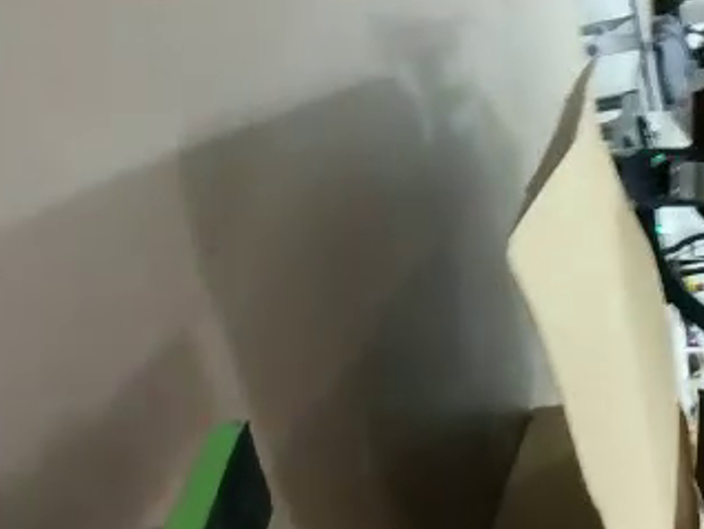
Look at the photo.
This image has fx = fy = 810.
(1) Determine the additional camera distance of pixel (x=456, y=303) over pixel (x=660, y=478).
Solution: 62 millimeters.
(2) What's the distance from my viewpoint to pixel (x=634, y=483)?
Solution: 234 millimeters.
(3) Determine whether pixel (x=507, y=318) is positioned at a distance of less than 200 millimeters from the camera. Answer yes or no.
Solution: No.
(4) Is it the case that pixel (x=176, y=114) is closer to the camera than pixel (x=529, y=336)? Answer yes or no.
Solution: Yes.
(5) Camera-to-pixel (x=174, y=230) range?
Solution: 181 millimeters.
